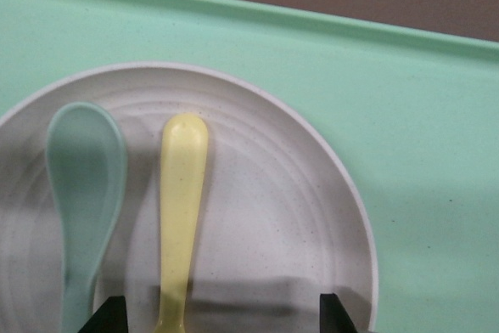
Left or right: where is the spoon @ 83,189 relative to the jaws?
Left
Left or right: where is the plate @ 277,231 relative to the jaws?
Right
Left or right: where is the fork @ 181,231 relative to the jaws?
Left
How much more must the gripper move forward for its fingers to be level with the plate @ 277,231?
About 0.6 cm
